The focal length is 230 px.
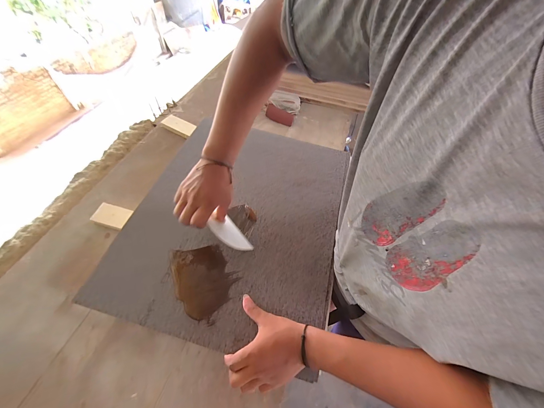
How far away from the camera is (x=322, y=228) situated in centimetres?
51.4

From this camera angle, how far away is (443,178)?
19.4 cm

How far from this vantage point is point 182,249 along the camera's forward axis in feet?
1.526

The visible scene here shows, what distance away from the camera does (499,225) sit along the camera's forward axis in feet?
0.523

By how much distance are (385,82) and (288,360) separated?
0.378 metres

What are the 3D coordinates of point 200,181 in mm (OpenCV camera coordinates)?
(-118, -37, 388)

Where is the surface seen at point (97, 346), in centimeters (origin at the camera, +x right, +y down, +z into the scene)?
(-31.3, 25.6, 42.2)

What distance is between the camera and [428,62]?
0.629 ft

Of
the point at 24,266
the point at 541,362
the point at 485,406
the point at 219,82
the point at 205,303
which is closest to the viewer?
the point at 541,362

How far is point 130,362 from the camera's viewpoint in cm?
41.4

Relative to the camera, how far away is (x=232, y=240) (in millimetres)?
430

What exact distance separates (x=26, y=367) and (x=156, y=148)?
21.26 inches

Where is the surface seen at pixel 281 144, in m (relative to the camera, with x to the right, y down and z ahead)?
(0.025, -0.163, 0.644)

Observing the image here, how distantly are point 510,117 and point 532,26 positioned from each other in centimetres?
5.4

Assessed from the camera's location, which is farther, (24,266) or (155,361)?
(24,266)

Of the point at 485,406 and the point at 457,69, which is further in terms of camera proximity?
the point at 485,406

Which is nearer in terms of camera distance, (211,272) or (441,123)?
(441,123)

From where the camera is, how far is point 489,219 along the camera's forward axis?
163mm

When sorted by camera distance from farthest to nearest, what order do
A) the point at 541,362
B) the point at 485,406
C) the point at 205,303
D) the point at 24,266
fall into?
1. the point at 24,266
2. the point at 205,303
3. the point at 485,406
4. the point at 541,362

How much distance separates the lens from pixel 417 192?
215 mm

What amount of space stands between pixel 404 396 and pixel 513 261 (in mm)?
214

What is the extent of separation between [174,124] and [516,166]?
31.26 inches

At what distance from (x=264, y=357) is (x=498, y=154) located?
353mm
